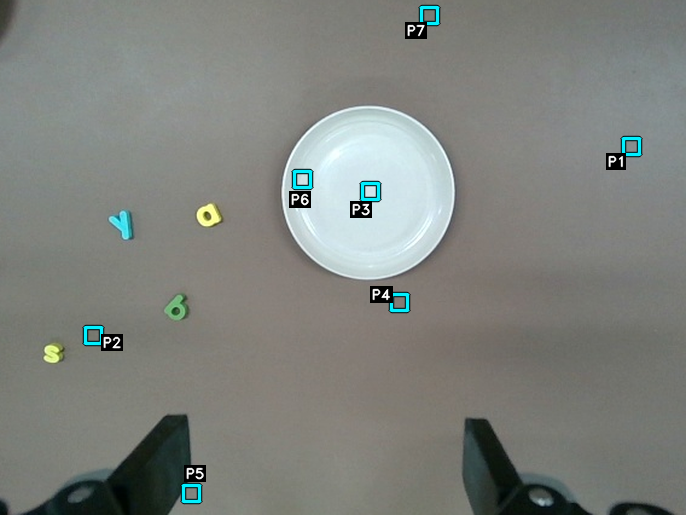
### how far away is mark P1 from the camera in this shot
0.531 meters.

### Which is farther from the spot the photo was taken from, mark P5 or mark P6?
Mark P5.

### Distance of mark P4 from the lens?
0.585 meters.

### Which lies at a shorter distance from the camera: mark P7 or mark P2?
Mark P7.

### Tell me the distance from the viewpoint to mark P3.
0.556 meters.

